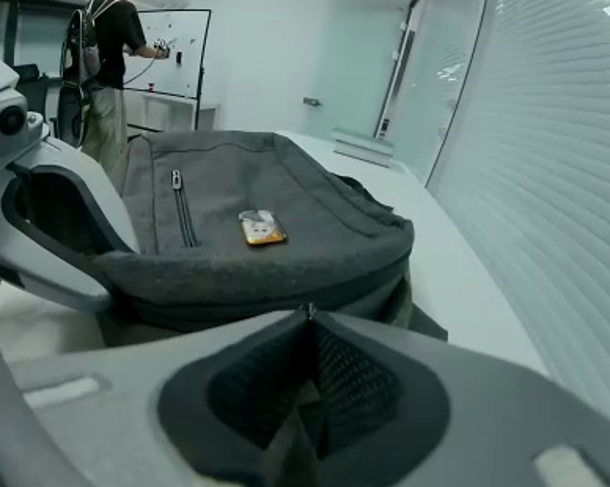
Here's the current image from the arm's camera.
The point at [425, 115] — depth? Use centimeters. Answer: 87cm
Camera-to-point at [329, 84] range? Use centimeters. Answer: 228cm
Give me the range from the camera to the point at [142, 124]. Use centimeters. Answer: 248cm
Is it the point at [145, 211] or the point at [312, 44] that's farther from the camera? Answer: the point at [312, 44]
